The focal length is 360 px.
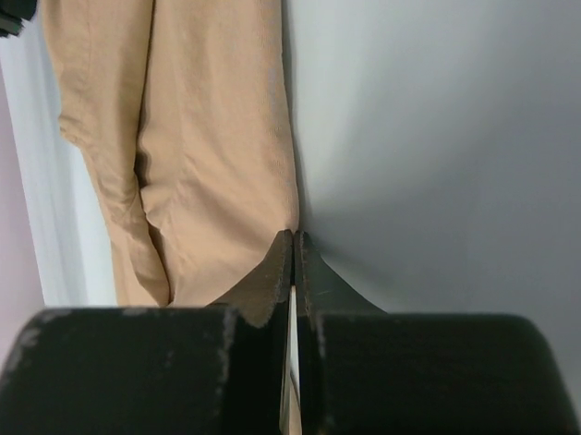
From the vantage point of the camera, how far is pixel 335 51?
0.146m

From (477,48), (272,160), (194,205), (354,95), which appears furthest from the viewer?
(194,205)

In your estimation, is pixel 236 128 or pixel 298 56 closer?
pixel 298 56

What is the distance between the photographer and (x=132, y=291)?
27.7cm

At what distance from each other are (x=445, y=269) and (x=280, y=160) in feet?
0.308

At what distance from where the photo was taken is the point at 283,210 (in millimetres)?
174

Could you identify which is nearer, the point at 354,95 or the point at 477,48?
the point at 477,48

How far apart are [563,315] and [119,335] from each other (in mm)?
127

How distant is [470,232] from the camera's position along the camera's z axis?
0.410ft

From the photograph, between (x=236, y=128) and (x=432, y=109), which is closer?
(x=432, y=109)

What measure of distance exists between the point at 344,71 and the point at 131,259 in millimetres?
208

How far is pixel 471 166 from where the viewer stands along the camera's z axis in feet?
0.398

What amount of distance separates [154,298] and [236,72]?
0.540 ft

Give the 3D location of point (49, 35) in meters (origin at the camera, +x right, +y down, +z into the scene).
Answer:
(-0.188, -0.142, 0.274)

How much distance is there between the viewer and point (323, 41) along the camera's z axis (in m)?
0.148

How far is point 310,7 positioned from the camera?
0.486ft

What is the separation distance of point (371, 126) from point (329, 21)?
0.155 feet

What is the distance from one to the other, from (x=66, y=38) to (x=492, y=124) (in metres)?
0.302

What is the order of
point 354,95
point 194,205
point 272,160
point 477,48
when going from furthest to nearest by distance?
point 194,205, point 272,160, point 354,95, point 477,48

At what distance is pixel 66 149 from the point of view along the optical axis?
1.166 ft

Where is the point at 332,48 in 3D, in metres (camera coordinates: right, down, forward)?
(0.017, -0.071, 0.146)

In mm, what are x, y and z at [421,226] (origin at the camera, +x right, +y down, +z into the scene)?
(50, 3, 136)

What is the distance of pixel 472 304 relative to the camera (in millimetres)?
127
